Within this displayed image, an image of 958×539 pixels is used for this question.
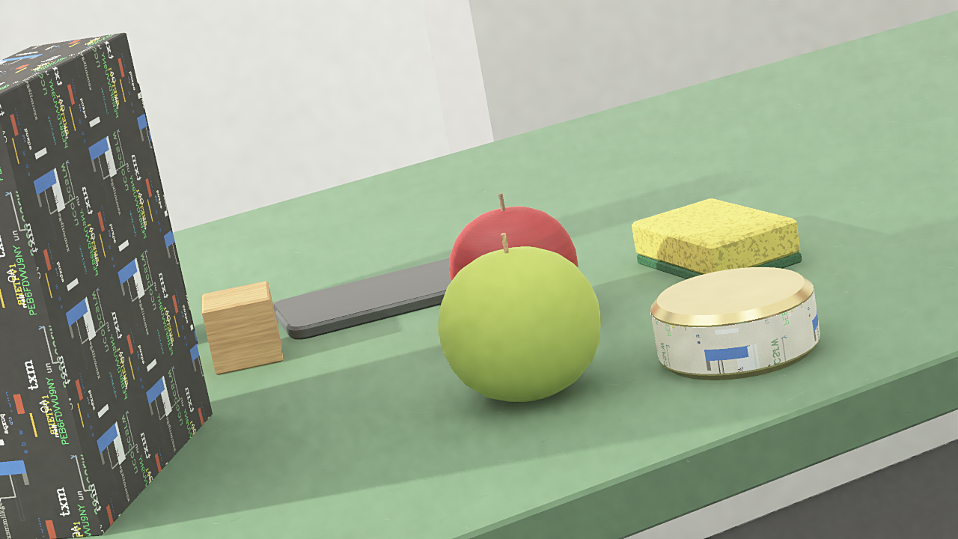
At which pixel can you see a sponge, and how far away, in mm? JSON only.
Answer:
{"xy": [715, 239], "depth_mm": 1151}

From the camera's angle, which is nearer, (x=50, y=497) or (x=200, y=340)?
(x=50, y=497)

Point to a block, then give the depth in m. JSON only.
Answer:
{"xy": [242, 328], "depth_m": 1.156}

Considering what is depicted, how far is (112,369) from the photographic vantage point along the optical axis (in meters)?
0.975

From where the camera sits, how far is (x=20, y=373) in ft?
3.042

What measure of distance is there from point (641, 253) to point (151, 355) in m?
0.341

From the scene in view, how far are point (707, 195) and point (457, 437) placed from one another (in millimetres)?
432

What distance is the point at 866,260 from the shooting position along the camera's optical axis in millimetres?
1153

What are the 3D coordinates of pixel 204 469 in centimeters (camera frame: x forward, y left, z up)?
(100.9, 14.0, -10.2)

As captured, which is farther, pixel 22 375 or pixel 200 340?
pixel 200 340

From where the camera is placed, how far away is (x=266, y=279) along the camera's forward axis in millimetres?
1357

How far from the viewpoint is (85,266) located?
95.8cm

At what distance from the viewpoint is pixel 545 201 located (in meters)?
1.431

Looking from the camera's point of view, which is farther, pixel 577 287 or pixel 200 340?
pixel 200 340

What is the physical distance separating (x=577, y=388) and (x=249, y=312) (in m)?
0.227

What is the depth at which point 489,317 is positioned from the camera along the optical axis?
983 millimetres

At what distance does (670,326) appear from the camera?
1.004 metres

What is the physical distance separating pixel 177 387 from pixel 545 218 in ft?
0.763

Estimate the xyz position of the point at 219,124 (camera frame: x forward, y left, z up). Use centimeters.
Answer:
(347.2, 45.7, 25.5)
